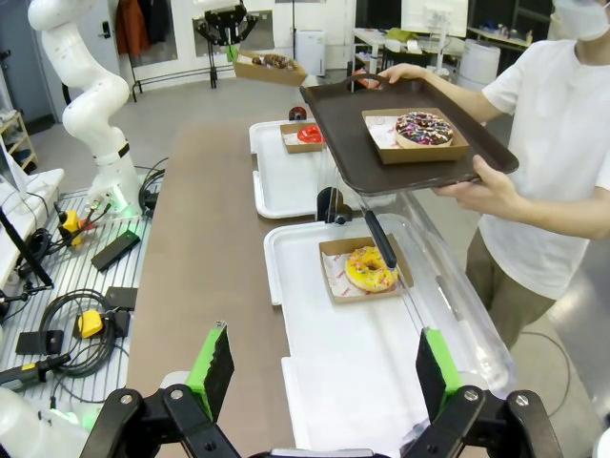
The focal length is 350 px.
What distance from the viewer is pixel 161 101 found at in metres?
3.545

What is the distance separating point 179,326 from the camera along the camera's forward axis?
54.6 centimetres

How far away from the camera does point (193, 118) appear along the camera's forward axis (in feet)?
10.191

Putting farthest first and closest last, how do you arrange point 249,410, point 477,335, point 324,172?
point 324,172, point 477,335, point 249,410

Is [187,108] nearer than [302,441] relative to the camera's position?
No

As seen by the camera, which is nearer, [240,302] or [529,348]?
[240,302]

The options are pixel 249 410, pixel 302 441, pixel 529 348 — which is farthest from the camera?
pixel 529 348

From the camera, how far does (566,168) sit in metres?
0.486

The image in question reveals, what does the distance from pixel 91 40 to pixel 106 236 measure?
3.599 meters

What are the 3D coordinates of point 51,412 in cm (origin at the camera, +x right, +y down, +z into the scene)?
(-45.0, 31.1, 43.6)

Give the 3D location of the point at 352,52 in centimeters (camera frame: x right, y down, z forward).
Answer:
(55.9, -223.8, 376.5)

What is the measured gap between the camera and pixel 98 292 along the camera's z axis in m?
0.731

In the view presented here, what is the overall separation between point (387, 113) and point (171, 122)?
3023mm

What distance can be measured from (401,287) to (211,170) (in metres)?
0.582

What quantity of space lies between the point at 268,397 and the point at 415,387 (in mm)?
214

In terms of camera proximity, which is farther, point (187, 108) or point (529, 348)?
point (187, 108)

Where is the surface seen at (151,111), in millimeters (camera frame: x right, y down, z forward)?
(-1691, -1373, 3357)

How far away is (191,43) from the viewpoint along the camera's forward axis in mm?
3594

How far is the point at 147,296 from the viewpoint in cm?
59.2

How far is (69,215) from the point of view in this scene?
86.4 cm

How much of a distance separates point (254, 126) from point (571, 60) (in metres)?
0.864

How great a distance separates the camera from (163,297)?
59.1 cm

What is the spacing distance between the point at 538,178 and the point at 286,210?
0.530 meters
